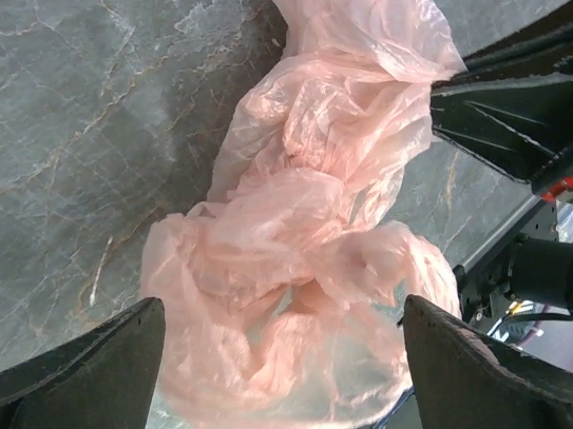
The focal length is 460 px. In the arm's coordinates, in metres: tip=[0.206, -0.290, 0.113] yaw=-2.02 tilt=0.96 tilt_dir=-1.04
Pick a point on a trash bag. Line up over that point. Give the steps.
Trash bag: pixel (275, 271)
Where the gripper would land: (251, 298)
Gap right in the picture: about 0.008 m
Gap up in the picture: about 0.009 m
Picture right, in the arm's axes = (cos(yaw), sin(yaw)) = (cos(-2.02), sin(-2.02)) = (-0.434, -0.901)
Picture up, in the arm's axes = (-sin(yaw), cos(yaw)) = (0.901, -0.434)
Move = gap right * picture right + gap up * picture up = 0.008 * (-0.434, -0.901) + 0.009 * (0.901, -0.434) = (0.005, -0.011) m
Goal = tip + move = (0.206, -0.290) + (0.005, -0.011) = (0.211, -0.301) m
Distance to move = sqrt(0.005^2 + (-0.011)^2) = 0.012 m
Lined up before the move (within 0.02 m)? 0.012 < 0.02, so yes
